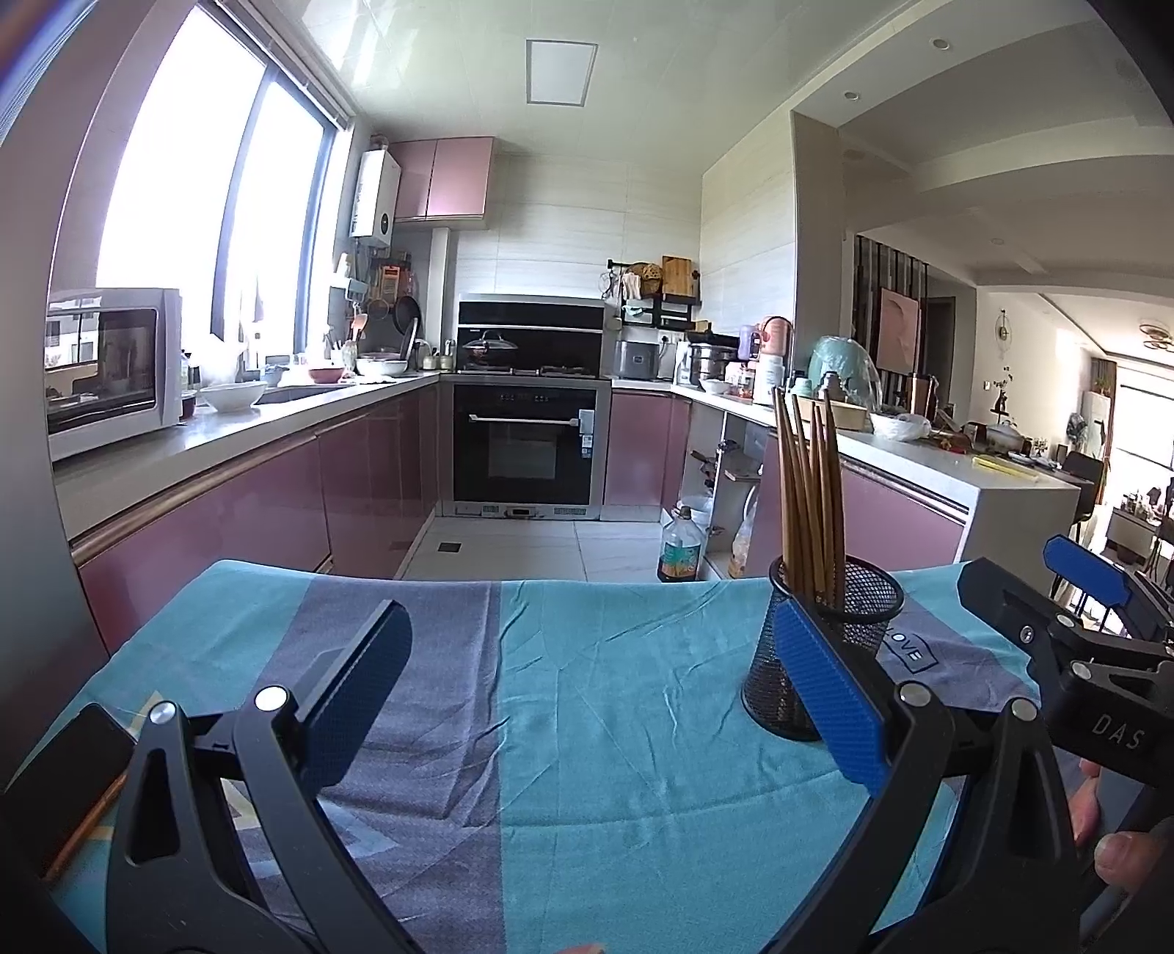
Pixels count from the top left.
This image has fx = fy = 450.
Find the distance between the cloth at (564, 773) and the camera. Give it in inches. Format: JSON
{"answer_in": 8}
Wider than 70 inches? I mean the oven at (523, 448). Format: JSON
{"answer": false}
Can you tell me whether the oven at (523, 448) or the black round holder at (874, 597) is closer to the camera? Format: JSON
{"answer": "black round holder"}
